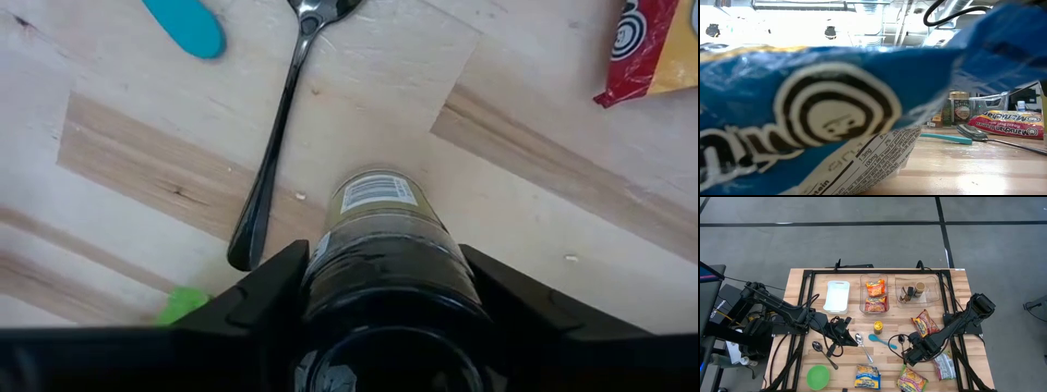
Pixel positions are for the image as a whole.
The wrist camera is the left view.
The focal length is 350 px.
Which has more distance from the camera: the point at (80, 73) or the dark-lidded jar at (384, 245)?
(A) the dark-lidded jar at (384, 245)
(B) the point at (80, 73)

B

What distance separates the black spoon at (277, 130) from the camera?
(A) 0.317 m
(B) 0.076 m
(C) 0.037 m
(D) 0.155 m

D

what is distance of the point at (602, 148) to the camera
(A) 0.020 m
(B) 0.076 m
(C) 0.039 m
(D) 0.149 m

D

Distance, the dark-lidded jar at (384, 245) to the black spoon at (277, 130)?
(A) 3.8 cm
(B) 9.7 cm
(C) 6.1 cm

B

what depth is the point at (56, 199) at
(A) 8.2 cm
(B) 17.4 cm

B

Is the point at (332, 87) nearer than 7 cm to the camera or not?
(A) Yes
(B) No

B

